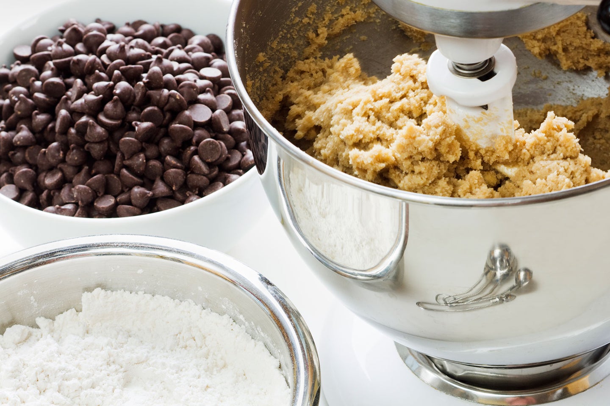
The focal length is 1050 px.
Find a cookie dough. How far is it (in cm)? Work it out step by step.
Location: (418, 134)
Edge pixels: (274, 98), (605, 176)
Size in pixels = sqrt((605 - 274)^2 + (176 - 98)^2) = 340 px
Real size: about 17.0 cm
Distance from the camera = focal length * real size / size in pixels = 1050 * 17.0 / 340 = 52.5 cm
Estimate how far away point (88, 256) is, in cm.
61.5
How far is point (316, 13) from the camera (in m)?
0.605
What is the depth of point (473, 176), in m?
0.511
